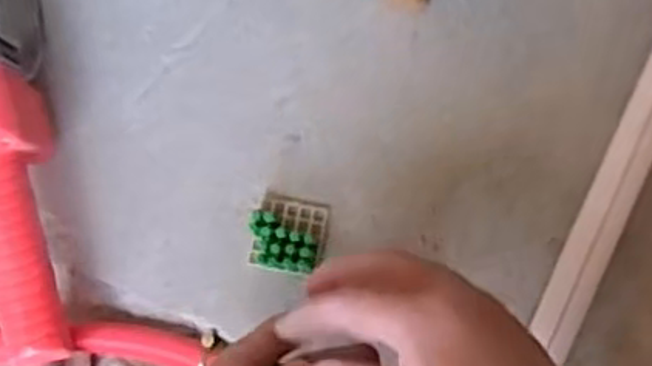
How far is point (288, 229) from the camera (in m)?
0.552
